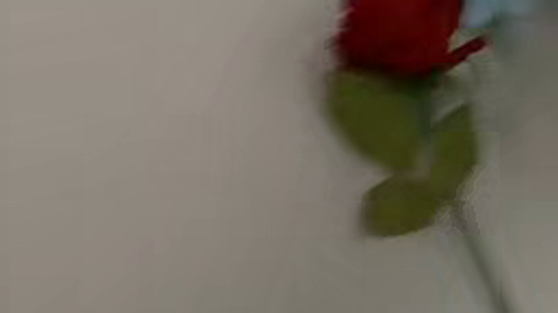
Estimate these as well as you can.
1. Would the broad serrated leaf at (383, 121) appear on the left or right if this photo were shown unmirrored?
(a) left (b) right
(b) right
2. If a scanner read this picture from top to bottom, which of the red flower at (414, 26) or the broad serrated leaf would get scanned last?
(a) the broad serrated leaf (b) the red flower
(a) the broad serrated leaf
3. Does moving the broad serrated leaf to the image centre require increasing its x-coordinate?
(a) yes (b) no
(b) no
